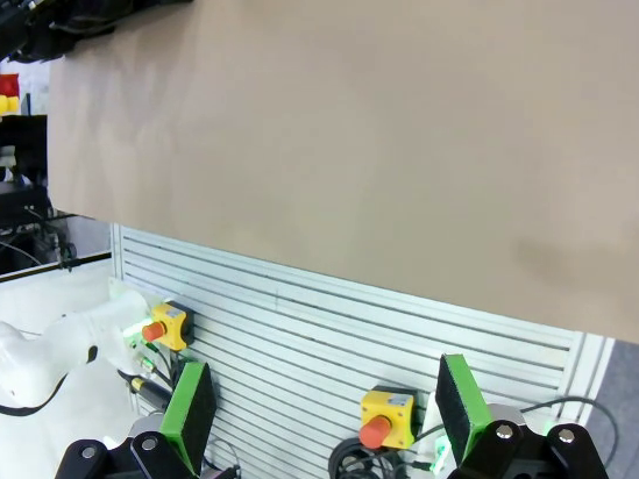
I wonder if pixel [452, 38] is further away from the camera than pixel [258, 355]. Answer yes or no.
No.
Find the depth of pixel [352, 69]. Answer in millimeters. Reply in plain English.
The range from the camera to pixel [352, 69] is 434 mm.
Give me the range from the camera to pixel [332, 288]. Answer in millimeters. Reply in plain English.
In camera coordinates, pixel [332, 288] has a depth of 657 mm.
